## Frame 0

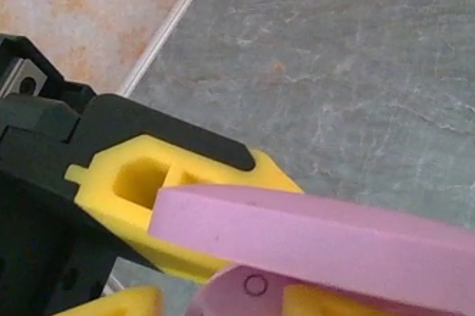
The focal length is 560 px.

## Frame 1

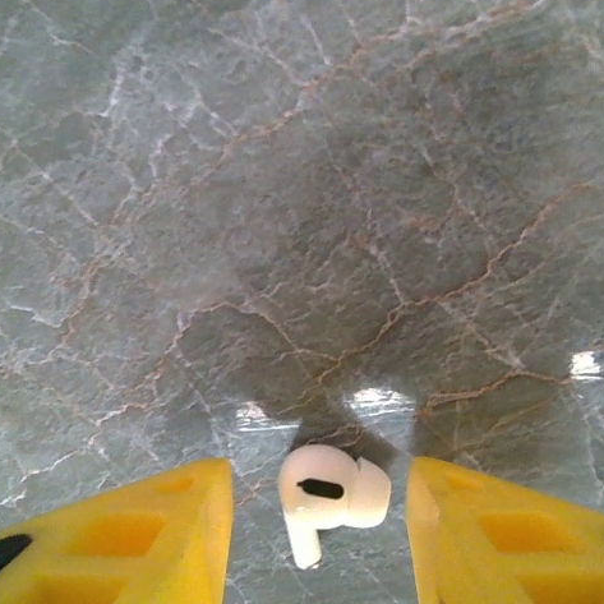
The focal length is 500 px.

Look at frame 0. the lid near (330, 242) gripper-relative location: right 1.3 cm, up 2.6 cm, back 1.3 cm
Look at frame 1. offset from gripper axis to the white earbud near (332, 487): right 0.2 cm, down 0.3 cm
